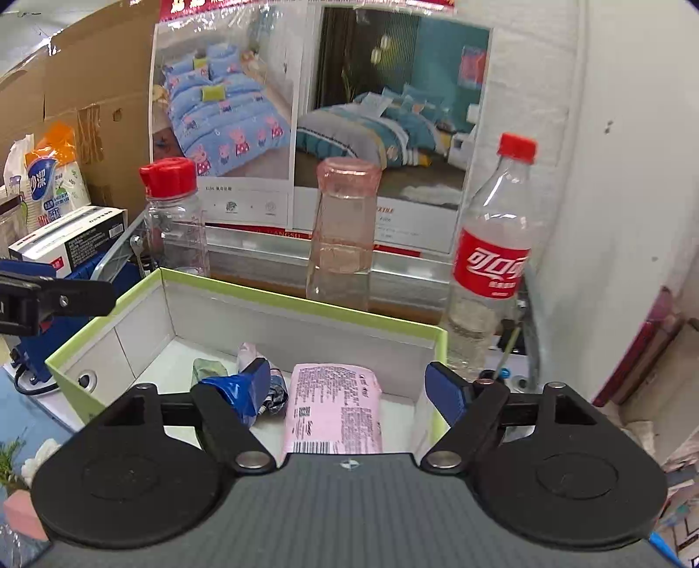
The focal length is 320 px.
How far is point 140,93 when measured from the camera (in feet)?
1.076

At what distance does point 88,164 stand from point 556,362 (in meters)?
0.738

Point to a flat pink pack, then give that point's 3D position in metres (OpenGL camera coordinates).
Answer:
(335, 407), at (-0.012, -0.093, -0.238)

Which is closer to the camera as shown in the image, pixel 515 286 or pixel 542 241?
pixel 515 286

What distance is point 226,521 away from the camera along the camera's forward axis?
0.127ft

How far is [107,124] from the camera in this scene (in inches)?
13.94

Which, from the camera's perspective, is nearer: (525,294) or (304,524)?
(304,524)

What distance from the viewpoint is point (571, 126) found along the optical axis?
11.26 inches

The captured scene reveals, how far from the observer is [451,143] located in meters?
0.326

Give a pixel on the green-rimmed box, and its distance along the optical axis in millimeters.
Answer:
[305, 305], 269 millimeters

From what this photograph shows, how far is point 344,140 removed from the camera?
34.0cm

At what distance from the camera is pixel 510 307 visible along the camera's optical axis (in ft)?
0.863

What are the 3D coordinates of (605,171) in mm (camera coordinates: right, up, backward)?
(249, 111, -231)

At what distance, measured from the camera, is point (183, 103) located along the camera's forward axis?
323 mm

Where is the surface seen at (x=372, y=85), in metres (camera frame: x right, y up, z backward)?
(0.024, 0.214, -0.303)

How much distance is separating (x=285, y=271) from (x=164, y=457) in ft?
1.001

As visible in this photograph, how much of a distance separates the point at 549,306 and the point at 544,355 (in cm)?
15.5

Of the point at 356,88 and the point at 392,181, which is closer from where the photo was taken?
the point at 356,88

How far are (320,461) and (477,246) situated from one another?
22.1 centimetres
